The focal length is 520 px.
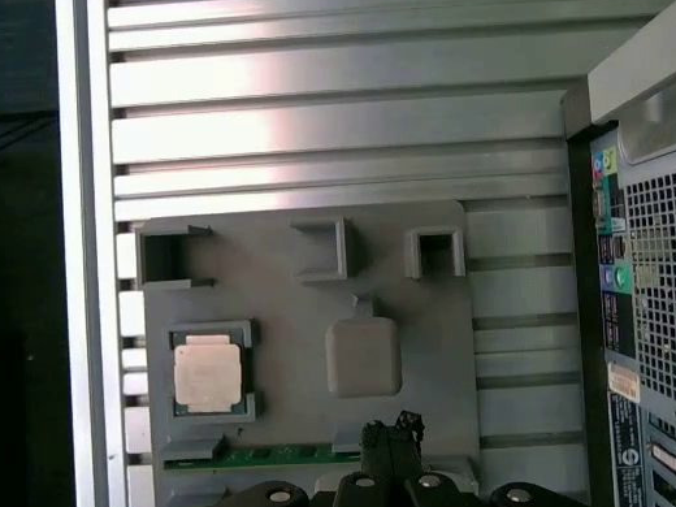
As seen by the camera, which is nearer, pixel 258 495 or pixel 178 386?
pixel 258 495

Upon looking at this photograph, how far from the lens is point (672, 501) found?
11.31 inches

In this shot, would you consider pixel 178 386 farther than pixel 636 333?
Yes

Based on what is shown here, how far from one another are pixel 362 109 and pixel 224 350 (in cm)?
18.4

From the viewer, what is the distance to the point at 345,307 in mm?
344

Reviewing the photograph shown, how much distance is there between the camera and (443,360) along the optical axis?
34.0cm

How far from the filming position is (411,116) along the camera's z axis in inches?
13.65

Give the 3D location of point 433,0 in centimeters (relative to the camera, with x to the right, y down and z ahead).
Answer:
(6.5, -17.3, 34.5)

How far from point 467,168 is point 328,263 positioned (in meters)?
0.114

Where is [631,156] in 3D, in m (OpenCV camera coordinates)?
(0.161, -0.053, 0.274)

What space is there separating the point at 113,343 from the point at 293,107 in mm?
205

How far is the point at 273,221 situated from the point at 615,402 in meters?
0.249

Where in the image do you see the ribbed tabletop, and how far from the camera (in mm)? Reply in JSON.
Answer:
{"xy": [334, 130], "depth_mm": 351}

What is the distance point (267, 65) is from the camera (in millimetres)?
354

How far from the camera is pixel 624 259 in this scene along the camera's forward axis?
287 mm

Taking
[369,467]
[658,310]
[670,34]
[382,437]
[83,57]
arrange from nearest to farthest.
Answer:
[369,467]
[382,437]
[670,34]
[658,310]
[83,57]

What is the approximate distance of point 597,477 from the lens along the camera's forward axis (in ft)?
1.056

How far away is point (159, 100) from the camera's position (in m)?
0.359
